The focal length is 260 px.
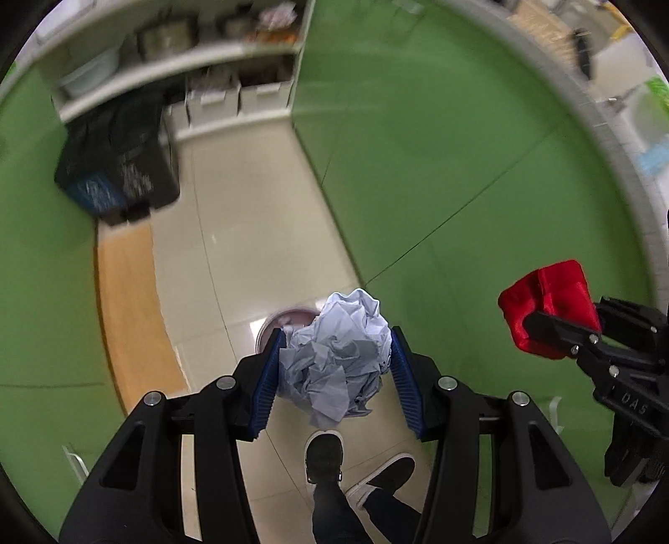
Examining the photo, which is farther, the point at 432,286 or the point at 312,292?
the point at 312,292

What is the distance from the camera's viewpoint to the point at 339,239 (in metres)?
0.914

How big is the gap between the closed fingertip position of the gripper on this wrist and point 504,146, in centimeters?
31.8

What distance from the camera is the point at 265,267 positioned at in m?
0.824

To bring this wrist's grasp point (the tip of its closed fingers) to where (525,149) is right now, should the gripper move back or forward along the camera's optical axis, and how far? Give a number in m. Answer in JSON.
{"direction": "forward", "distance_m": 0.090}

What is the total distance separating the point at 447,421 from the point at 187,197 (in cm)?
102.4

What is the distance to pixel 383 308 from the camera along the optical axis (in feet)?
2.460

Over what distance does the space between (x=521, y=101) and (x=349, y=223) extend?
632mm

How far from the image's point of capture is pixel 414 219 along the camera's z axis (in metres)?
0.490

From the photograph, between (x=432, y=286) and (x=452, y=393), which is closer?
(x=452, y=393)

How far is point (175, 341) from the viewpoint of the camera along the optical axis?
2.247 feet

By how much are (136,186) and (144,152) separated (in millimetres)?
153

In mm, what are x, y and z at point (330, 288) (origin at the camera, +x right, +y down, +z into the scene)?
(-12, 56, 851)

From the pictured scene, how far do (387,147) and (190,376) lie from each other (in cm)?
83.2

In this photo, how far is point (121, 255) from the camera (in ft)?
2.328

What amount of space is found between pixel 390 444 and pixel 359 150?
0.918 metres

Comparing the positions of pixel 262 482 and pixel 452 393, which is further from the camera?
pixel 262 482

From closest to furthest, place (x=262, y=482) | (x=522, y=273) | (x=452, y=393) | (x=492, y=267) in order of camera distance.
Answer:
1. (x=452, y=393)
2. (x=522, y=273)
3. (x=492, y=267)
4. (x=262, y=482)

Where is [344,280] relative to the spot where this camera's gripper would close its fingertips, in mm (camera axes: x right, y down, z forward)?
(38, -3, 741)

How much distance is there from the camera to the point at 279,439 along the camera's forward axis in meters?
0.665

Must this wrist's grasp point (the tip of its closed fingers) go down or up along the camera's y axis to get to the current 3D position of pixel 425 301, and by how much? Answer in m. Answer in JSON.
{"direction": "down", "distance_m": 0.031}

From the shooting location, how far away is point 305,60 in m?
0.667

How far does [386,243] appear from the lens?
0.628 metres

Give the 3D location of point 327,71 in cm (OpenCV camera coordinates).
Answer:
(-1.9, -57.7, 57.9)

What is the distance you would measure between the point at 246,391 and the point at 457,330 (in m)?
0.481

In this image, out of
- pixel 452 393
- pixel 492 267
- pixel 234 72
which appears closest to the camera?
pixel 452 393

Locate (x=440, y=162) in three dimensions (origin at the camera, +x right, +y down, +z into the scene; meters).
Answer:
(0.177, -0.180, 0.374)
